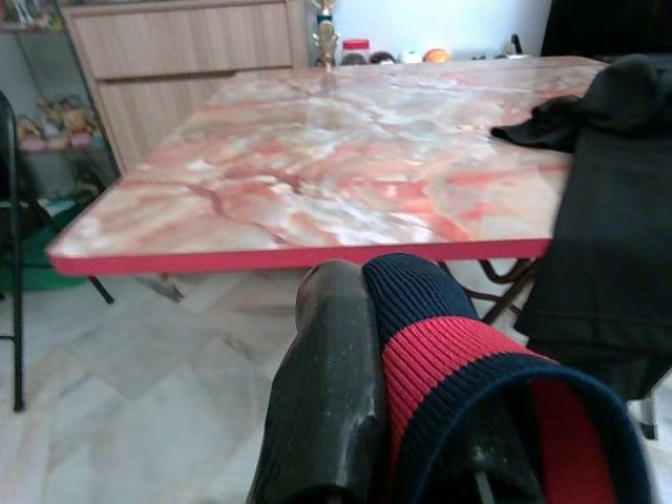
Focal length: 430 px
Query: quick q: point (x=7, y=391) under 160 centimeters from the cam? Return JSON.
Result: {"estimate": true}
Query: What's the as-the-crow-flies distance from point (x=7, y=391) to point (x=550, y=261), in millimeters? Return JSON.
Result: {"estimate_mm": 1351}
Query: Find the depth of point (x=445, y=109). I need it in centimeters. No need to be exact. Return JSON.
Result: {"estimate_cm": 66}
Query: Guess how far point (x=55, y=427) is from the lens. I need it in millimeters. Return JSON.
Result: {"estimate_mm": 1014}
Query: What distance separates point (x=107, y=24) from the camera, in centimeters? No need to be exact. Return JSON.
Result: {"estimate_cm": 103}
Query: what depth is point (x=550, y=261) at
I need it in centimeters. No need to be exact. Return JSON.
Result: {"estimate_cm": 32}
